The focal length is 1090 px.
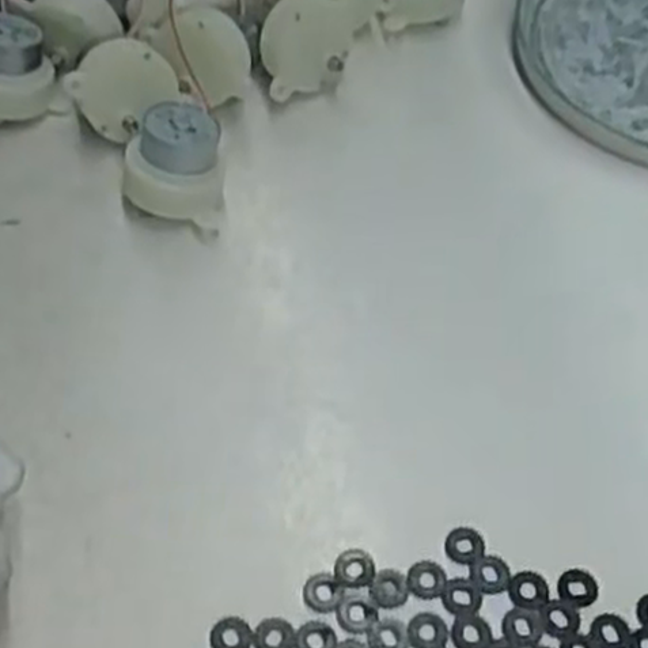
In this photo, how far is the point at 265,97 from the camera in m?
0.382

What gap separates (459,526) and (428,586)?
1.9 cm

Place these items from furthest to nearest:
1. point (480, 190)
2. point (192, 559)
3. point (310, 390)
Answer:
1. point (480, 190)
2. point (310, 390)
3. point (192, 559)

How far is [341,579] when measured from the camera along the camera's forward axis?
0.282m

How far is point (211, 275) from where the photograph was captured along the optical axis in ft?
1.128

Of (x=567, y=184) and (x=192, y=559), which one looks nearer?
(x=192, y=559)

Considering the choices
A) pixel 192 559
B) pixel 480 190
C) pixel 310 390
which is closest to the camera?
pixel 192 559

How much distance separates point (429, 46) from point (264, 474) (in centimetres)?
18.8

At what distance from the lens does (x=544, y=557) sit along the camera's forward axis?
0.286m

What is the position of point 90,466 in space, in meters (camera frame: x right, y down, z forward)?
(-0.065, 0.040, 0.303)

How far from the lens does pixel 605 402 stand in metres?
0.313

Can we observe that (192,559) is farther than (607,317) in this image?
No

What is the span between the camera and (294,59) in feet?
1.227

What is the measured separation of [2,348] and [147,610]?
0.093 metres

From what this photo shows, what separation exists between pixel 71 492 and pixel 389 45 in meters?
0.210

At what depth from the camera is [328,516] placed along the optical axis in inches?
11.53

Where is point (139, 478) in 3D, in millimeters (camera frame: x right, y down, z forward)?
(-51, 43, 302)

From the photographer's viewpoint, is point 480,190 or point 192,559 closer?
point 192,559

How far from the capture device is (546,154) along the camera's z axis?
1.215ft

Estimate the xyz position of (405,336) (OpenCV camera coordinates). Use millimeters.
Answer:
(25, 4, 329)

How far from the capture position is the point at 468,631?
0.905 ft

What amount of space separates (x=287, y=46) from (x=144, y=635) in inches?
7.91

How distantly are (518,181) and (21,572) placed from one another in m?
0.196
